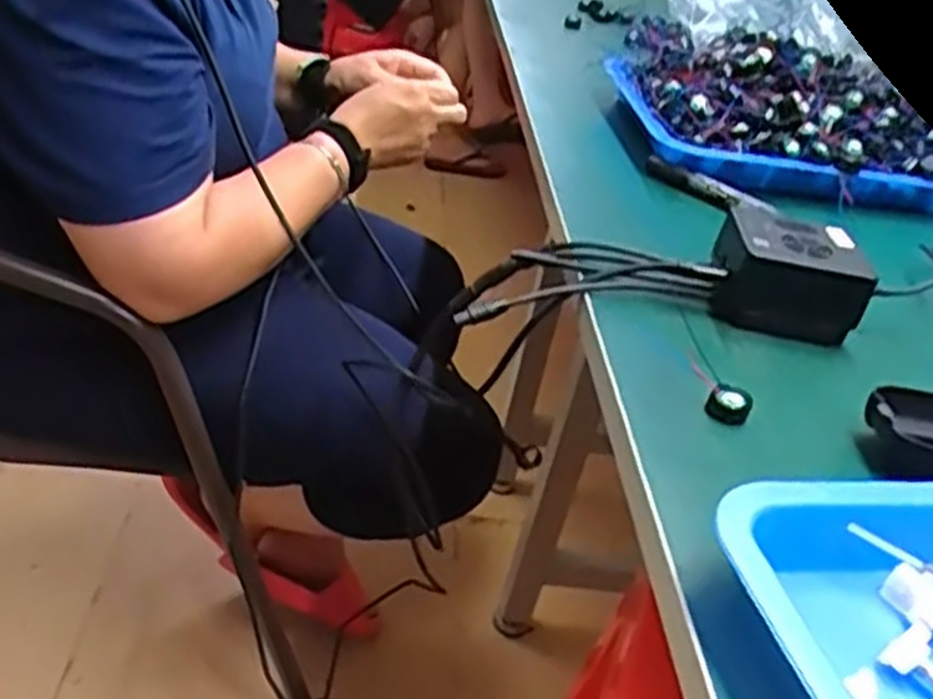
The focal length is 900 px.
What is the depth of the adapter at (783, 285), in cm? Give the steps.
Edge pixels: (711, 254), (874, 293)
Physical span ≈ 10.4 cm
Span in pixels = √((874 - 711)² + (293 - 254)²) = 168 px
Depth = focal length × physical span / span in pixels = 900 × 10.4 / 168 = 55.7 cm
